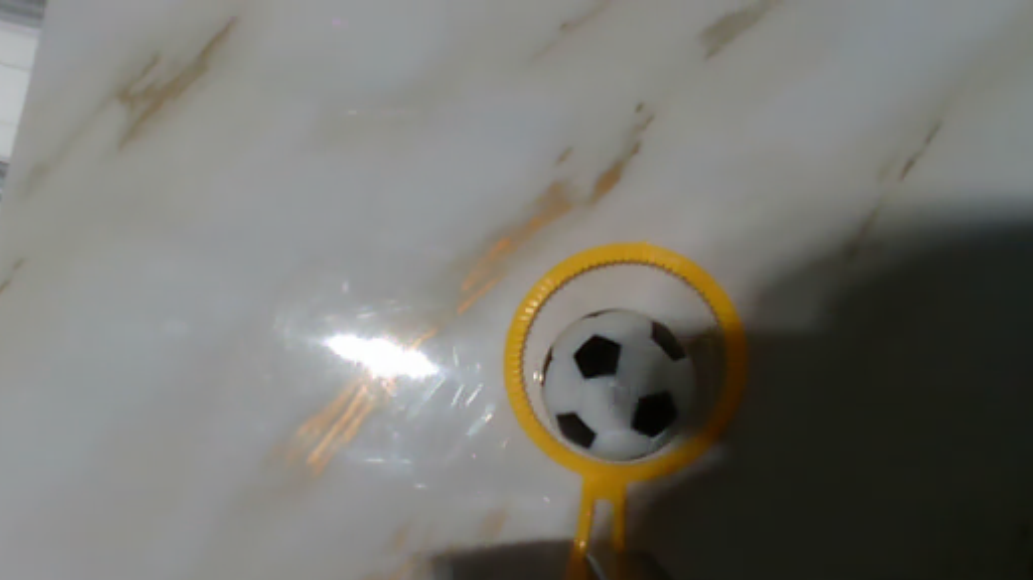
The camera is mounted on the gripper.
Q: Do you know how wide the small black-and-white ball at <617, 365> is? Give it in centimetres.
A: The small black-and-white ball at <617, 365> is approximately 3.2cm in width.
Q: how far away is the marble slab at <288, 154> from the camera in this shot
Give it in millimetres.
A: The camera is separated from the marble slab at <288, 154> by 235mm.
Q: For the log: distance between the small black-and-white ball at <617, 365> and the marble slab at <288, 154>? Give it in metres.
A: Going straight from the small black-and-white ball at <617, 365> to the marble slab at <288, 154> covers 0.103m.
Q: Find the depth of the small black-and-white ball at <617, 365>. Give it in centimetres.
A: The small black-and-white ball at <617, 365> sits 19.7cm from the camera.
